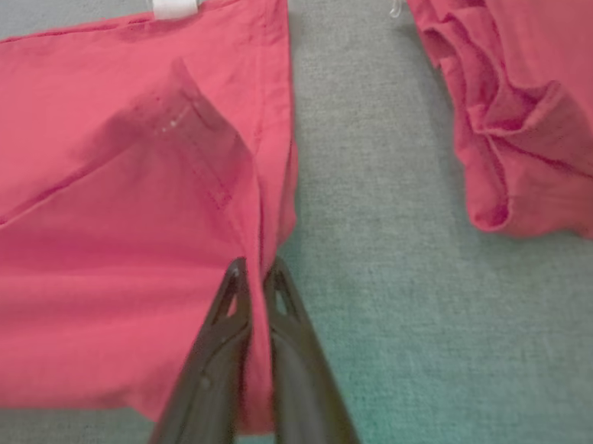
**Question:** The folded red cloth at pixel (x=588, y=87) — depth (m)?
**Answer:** Maybe 0.137 m.

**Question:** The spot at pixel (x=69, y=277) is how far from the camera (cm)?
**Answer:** 13.4 cm.

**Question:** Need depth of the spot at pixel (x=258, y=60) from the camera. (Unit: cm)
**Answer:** It's 19.7 cm away.

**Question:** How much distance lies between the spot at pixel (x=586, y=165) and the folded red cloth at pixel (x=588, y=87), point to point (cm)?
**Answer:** Best guess: 2.7 cm.

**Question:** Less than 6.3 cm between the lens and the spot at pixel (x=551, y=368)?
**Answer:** No

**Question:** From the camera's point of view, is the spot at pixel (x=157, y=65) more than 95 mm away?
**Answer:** Yes

